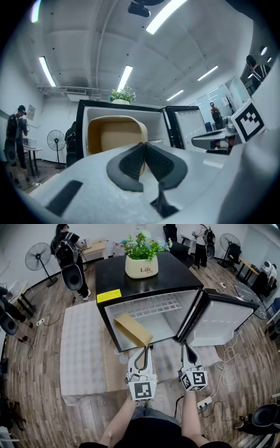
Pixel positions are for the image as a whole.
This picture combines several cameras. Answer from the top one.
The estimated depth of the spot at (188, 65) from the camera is 2548 mm.
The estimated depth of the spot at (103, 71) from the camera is 2263 mm.
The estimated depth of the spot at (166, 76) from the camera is 3212 mm.
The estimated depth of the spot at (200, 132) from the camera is 398 mm.
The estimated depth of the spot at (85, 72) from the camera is 1889 mm.
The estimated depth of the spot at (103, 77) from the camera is 2560 mm.
